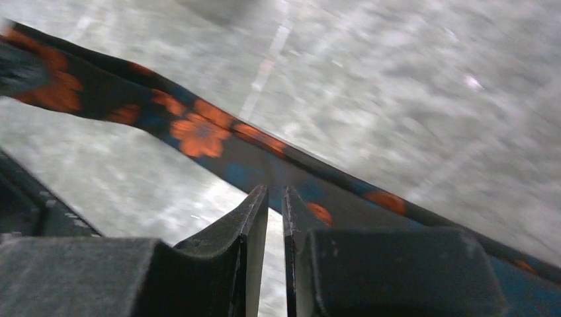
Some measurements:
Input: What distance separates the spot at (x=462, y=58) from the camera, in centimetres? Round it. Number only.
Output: 16
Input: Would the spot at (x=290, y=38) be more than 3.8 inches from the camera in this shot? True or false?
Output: True.
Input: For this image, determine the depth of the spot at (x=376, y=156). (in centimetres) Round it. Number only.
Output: 17
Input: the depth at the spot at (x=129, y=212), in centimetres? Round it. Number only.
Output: 23
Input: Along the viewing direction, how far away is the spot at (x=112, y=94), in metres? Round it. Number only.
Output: 0.17
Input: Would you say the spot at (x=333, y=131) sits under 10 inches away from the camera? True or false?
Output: True.
